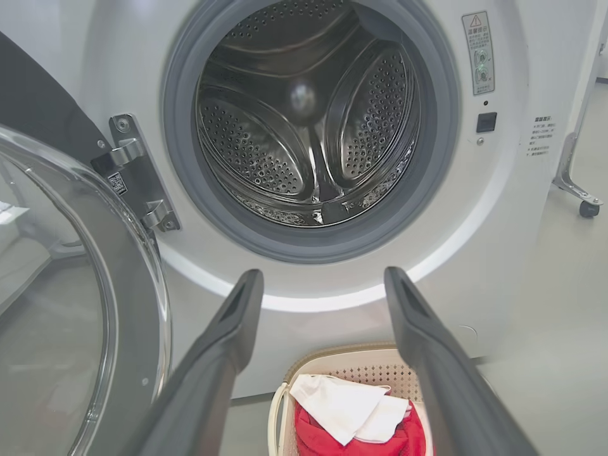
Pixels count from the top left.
### If I'm looking through this camera, how far away is point (45, 118), in centimeters? Number only.
22.2

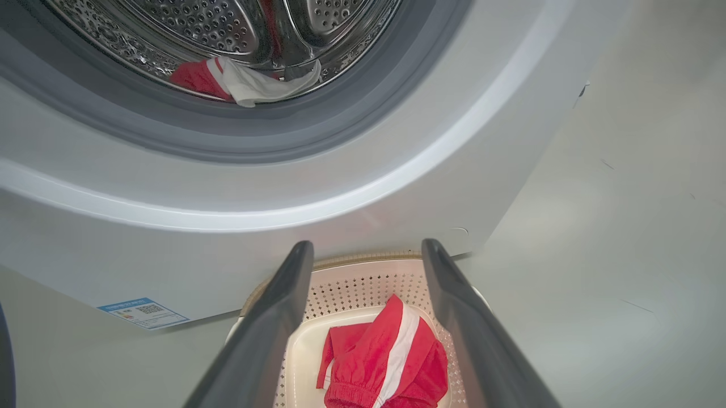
### If I'm looking through this camera, how far away is the red garment located at (391, 352), in centimeters? Number only.
33.0

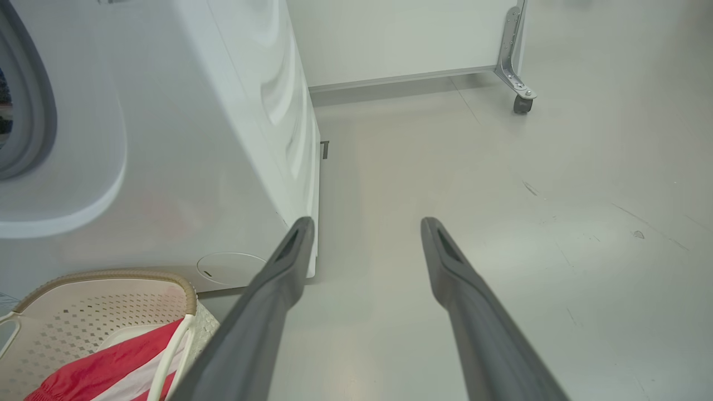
### If I'm looking through this camera, how far away is the washing machine located at (223, 139), in centimeters? Number only.
23.5

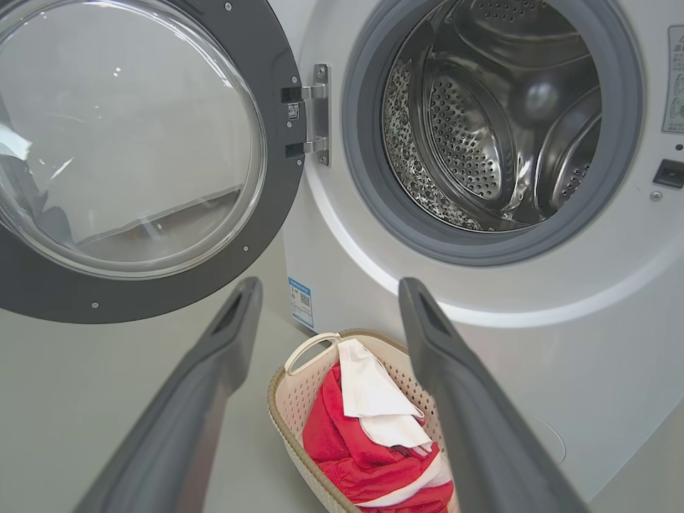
### If I'm looking through this camera, how far away is the steel drum located at (488, 121), in centimeters? Number only.
67.7

